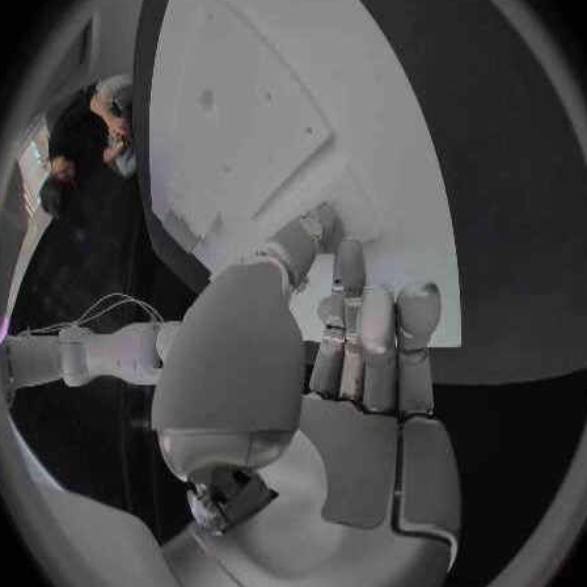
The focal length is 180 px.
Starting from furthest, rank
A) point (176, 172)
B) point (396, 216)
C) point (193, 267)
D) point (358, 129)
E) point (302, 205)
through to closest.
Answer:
1. point (193, 267)
2. point (176, 172)
3. point (302, 205)
4. point (396, 216)
5. point (358, 129)

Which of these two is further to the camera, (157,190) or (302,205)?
(157,190)

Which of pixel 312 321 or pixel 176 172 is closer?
pixel 176 172

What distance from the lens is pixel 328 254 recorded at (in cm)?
16.7

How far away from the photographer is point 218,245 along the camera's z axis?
24.8cm

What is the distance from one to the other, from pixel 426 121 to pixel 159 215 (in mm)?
410

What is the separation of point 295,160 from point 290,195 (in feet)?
0.104

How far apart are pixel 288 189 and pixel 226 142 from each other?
2.43 inches

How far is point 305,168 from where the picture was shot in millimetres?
116

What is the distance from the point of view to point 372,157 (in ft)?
0.293

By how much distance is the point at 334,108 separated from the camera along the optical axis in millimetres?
80

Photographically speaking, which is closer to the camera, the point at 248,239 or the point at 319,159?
the point at 319,159

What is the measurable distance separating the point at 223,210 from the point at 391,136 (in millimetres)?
173

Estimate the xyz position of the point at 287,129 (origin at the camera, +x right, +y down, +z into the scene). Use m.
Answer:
(-0.005, -0.082, 0.095)

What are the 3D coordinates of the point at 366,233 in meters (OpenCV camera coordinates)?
(0.052, -0.034, 0.119)

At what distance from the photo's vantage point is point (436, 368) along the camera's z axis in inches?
7.43

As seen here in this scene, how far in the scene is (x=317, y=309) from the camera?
0.229 m

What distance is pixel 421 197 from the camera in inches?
3.45

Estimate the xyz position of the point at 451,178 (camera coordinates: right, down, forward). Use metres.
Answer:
(0.093, -0.056, 0.073)

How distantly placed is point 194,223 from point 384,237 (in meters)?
0.232

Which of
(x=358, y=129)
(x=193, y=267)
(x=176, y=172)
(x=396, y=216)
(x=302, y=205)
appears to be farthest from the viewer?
(x=193, y=267)

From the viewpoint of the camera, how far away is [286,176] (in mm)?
118

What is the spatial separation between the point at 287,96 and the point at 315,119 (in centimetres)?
2.0
